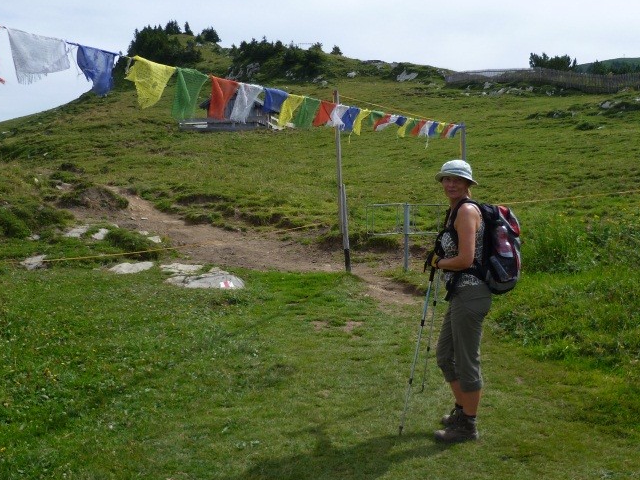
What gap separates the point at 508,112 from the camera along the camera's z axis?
1472 inches

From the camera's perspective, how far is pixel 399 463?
5488 mm

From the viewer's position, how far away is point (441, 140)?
32803 millimetres

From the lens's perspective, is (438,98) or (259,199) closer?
(259,199)

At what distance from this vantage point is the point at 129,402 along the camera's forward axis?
7.07 m

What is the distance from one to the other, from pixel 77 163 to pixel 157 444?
2795 centimetres

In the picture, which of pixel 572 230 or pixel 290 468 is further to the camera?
pixel 572 230

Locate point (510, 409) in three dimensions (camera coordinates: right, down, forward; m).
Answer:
(1.73, 1.54, 6.64)

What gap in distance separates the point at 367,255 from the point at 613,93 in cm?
2989

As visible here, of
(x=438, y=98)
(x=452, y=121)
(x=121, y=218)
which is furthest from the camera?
(x=438, y=98)

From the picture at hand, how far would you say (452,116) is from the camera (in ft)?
123

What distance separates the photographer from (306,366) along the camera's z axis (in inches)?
320

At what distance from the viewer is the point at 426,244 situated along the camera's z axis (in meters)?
16.4

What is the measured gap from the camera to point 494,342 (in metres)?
9.04

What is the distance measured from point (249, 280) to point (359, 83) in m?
40.5

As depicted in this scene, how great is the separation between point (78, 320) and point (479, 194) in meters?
14.7

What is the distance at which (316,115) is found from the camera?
43.7 feet

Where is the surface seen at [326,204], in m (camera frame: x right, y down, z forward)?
(0.19, -1.04, 21.55)

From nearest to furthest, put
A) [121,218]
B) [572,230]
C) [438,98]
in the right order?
1. [572,230]
2. [121,218]
3. [438,98]

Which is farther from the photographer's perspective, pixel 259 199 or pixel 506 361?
pixel 259 199

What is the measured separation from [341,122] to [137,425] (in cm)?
863

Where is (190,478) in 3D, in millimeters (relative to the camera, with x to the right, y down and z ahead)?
(-942, 1738, 5417)

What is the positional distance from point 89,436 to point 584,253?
8.48 meters
